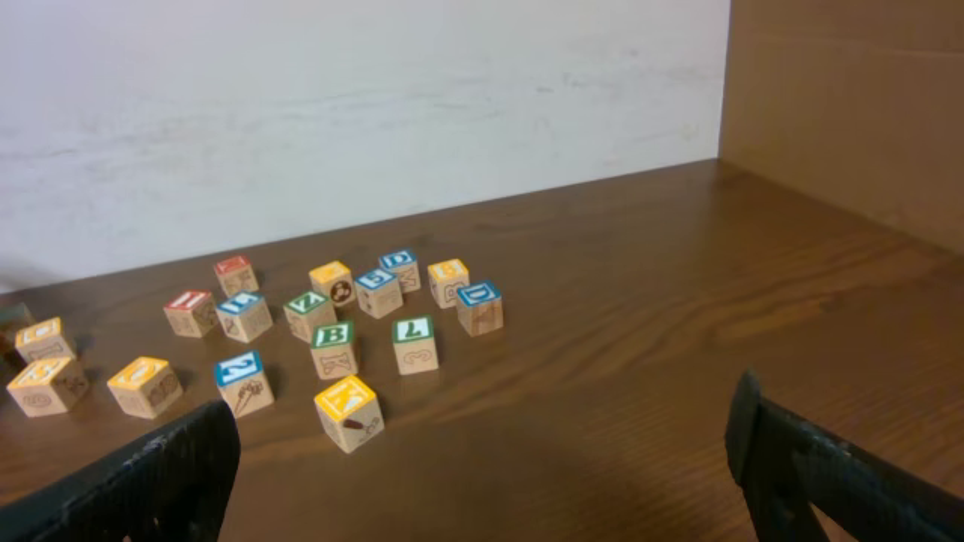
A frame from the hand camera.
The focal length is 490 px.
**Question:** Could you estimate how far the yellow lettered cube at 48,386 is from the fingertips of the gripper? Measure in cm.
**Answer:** 40.1

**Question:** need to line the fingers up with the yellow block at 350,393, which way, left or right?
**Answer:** left

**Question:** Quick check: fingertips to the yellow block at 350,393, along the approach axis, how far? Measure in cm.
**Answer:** 17.7

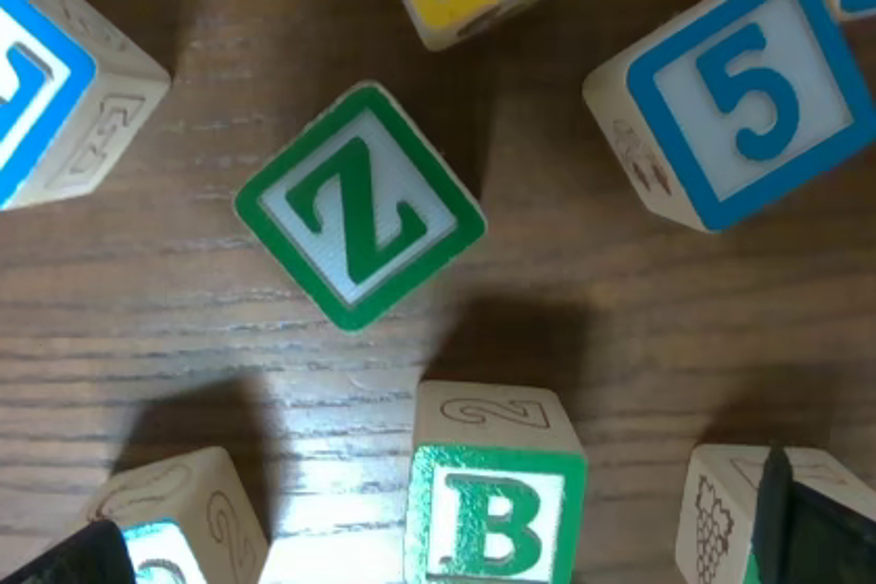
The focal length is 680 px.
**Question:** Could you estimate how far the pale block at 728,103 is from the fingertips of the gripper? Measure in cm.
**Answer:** 8.0

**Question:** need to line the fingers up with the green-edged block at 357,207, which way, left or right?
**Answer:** left

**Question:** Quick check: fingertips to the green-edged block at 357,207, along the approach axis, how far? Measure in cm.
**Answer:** 3.0

